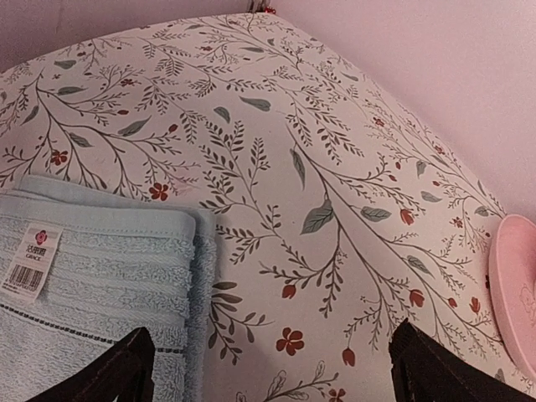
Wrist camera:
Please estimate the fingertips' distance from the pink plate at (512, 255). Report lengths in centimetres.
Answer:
30.7
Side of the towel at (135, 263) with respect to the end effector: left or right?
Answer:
left
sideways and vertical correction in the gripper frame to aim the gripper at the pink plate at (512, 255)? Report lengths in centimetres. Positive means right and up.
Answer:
[27.3, -7.0]
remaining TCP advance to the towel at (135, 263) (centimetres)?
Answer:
4.8
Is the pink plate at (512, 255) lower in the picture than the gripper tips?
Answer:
no
